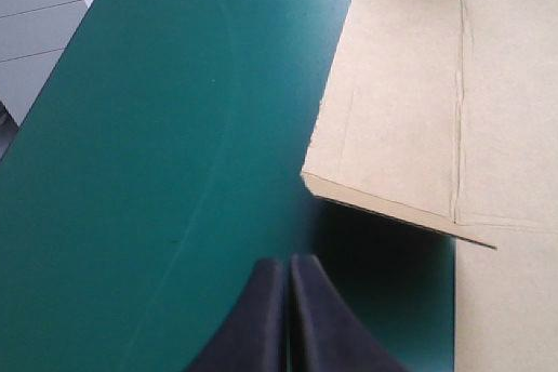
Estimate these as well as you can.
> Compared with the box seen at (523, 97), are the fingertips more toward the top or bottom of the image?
bottom
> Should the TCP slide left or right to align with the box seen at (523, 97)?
right
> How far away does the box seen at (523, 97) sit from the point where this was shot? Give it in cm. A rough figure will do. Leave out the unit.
38
